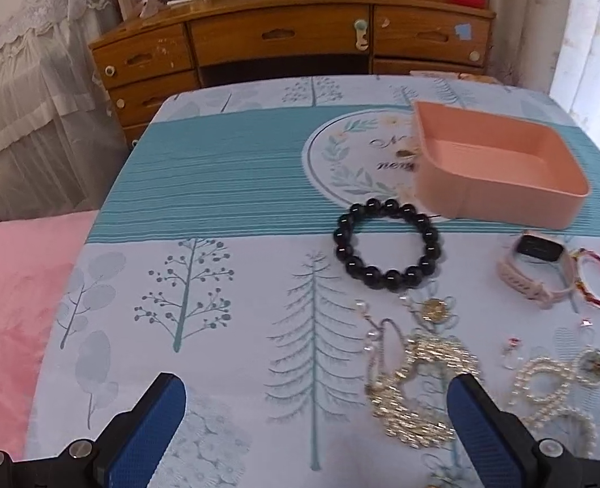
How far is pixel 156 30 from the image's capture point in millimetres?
792

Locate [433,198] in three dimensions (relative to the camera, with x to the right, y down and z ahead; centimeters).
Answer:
(11.5, -4.1, 28.4)

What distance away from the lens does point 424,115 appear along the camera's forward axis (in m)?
0.34

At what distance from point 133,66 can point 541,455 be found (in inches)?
45.43

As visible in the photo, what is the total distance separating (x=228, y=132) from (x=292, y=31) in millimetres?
587

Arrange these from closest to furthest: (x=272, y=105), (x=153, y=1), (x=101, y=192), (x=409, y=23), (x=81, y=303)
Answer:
(x=81, y=303), (x=272, y=105), (x=409, y=23), (x=153, y=1), (x=101, y=192)

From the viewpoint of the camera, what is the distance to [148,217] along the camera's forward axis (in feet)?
1.07

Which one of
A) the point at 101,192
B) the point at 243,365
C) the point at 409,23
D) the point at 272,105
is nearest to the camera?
the point at 243,365

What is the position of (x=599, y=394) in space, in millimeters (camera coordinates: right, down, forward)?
(219, 105, 166)

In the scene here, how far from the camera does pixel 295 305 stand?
246mm

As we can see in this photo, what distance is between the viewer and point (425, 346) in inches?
8.33

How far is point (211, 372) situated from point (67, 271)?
39.2 cm

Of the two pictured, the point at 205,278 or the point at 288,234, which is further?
the point at 288,234

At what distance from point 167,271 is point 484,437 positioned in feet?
0.86

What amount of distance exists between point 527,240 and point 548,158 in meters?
0.16

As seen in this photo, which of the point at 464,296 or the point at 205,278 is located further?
the point at 205,278

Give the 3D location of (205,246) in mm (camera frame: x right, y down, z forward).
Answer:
(-81, 2, 291)

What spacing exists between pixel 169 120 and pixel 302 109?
195 mm

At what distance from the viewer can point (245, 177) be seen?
13.67 inches

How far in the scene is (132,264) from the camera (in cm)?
28.8

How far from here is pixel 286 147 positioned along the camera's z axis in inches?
14.80

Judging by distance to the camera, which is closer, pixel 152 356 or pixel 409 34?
pixel 152 356

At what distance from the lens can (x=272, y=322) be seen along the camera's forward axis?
239 mm
